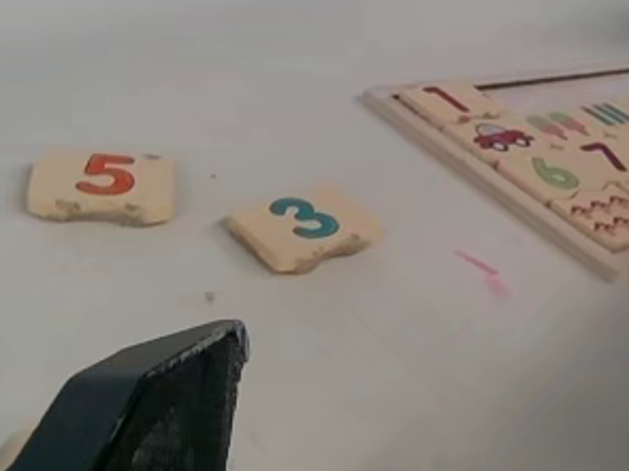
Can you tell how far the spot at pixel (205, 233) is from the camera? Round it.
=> 23 cm.
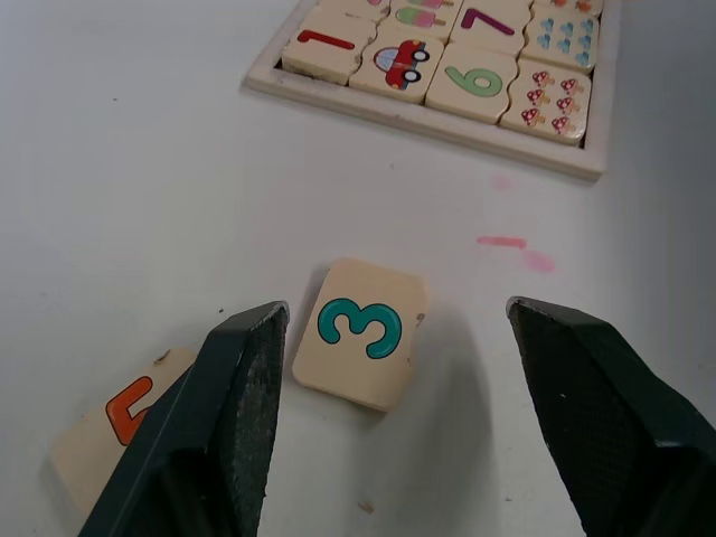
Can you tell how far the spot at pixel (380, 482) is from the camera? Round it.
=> 10 cm.
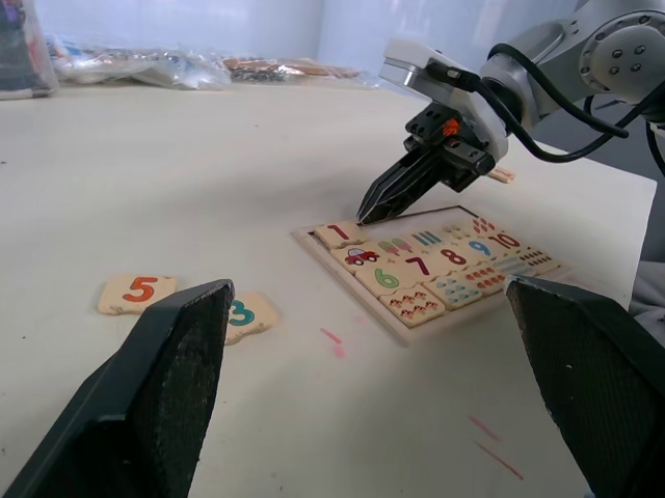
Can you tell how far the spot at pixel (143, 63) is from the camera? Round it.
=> 55 cm.
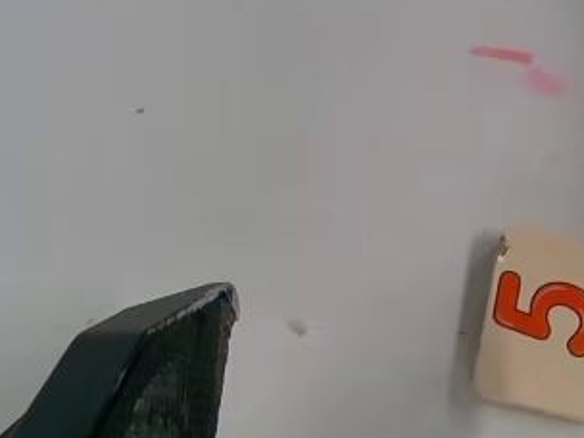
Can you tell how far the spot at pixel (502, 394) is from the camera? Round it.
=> 14 cm.
